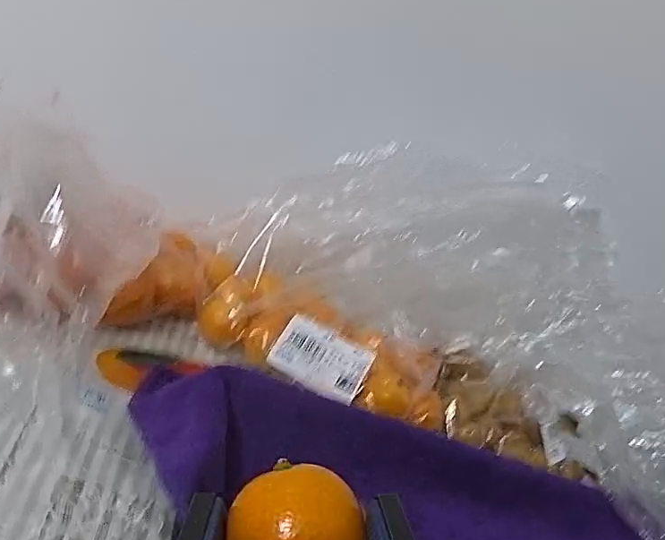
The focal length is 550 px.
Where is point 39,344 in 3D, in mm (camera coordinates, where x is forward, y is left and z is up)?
(234, 138, -31)

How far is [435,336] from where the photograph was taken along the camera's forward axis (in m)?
0.378

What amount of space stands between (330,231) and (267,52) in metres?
0.139

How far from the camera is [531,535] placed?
0.934 feet

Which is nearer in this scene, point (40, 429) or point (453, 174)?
point (40, 429)

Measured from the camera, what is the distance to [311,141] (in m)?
0.399

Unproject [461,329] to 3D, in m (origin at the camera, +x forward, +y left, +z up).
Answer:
(0.383, -0.092, -0.040)

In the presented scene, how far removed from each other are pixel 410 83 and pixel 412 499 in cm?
28.5

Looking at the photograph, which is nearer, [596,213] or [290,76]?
[290,76]

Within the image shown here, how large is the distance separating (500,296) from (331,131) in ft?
0.561

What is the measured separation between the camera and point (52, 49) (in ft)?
1.151

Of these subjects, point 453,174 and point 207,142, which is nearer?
point 453,174

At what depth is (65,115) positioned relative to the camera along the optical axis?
1.218 ft

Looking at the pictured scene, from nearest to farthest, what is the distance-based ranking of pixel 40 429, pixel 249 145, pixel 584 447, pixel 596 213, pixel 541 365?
pixel 40 429 < pixel 584 447 < pixel 541 365 < pixel 249 145 < pixel 596 213

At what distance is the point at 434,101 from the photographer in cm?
39.7

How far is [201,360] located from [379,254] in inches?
5.40

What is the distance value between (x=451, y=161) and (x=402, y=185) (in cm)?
4.0

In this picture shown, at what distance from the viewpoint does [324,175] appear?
0.358 meters

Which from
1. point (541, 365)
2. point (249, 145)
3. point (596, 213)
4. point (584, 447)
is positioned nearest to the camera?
point (584, 447)

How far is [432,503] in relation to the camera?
275mm

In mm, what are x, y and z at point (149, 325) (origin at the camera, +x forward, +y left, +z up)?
(325, 112, -32)

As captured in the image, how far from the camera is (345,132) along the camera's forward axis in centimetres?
40.0

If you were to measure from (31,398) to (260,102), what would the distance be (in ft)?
0.842
